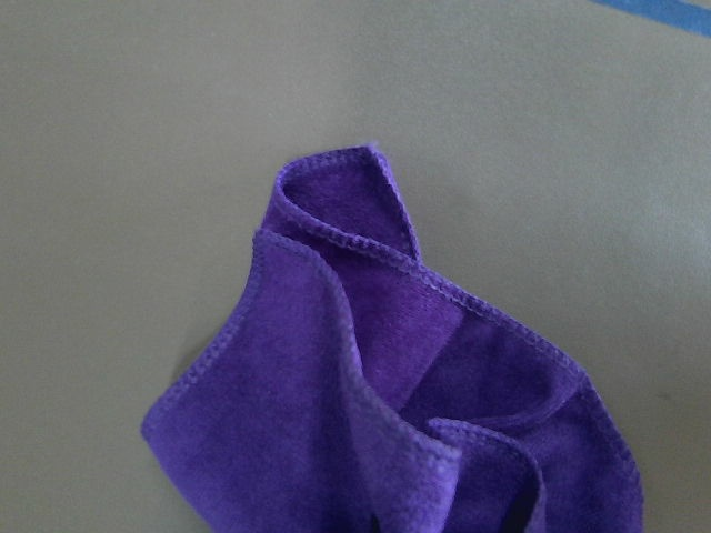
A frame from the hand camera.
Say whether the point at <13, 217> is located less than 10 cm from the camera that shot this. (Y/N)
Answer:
N
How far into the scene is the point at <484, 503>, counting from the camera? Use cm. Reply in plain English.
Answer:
In camera coordinates, the point at <484, 503> has a depth of 17.1 cm.
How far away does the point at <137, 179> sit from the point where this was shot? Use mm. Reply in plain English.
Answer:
The camera sees the point at <137, 179> at a depth of 197 mm.
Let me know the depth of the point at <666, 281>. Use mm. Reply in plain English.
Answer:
In this image, the depth of the point at <666, 281> is roughly 192 mm.
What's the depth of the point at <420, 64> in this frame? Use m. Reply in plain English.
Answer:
The estimated depth of the point at <420, 64> from the camera is 0.194 m.
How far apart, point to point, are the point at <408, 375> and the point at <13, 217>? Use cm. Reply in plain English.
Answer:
The vector from the point at <408, 375> to the point at <13, 217> has a length of 16.2 cm.
